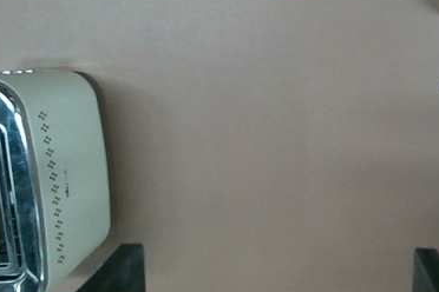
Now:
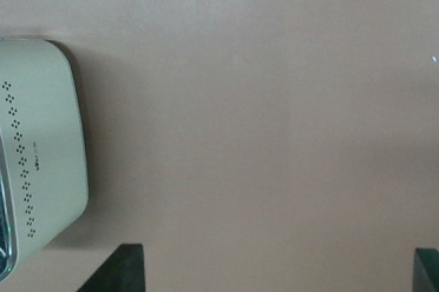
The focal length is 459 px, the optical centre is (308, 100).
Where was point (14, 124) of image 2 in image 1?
[48, 152]
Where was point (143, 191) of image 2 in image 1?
[164, 217]
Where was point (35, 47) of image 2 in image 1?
[66, 78]
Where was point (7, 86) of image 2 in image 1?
[43, 116]
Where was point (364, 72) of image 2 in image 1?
[379, 100]
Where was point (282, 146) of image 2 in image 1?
[300, 172]
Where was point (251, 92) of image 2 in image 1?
[271, 120]
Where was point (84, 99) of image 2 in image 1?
[108, 128]
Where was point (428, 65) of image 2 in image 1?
out of view
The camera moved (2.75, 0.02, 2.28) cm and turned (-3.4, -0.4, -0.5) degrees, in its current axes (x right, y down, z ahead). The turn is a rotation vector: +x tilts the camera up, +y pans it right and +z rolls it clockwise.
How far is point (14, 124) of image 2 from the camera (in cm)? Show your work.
Match in image 1: (48, 152)
Lens distortion: small
With the camera's turn undone = (48, 152) rotated by (3.4, 0.4, 0.5) degrees = (53, 122)
Shift in x = 53 - 14 = 39 px
Pixels from centre = 53 - 308 = -255 px
Depth = (focal length * move right - pixels from centre * move ahead) / shift = (459 * 2.75 - (-255) * 2.28) / 39 = (1262.25 - (-581.4)) / 39 = 1843.65 / 39 = 47.3 cm
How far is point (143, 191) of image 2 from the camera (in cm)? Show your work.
Match in image 1: (164, 217)
Lens distortion: small
With the camera's turn undone = (164, 217) rotated by (3.4, 0.4, 0.5) degrees = (168, 187)
Shift in x = 168 - 143 = 25 px
Pixels from centre = 168 - 308 = -140 px
Depth = (focal length * move right - pixels from centre * move ahead) / shift = (459 * 2.75 - (-140) * 2.28) / 25 = (1262.25 - (-319.2)) / 25 = 1581.45 / 25 = 63.3 cm
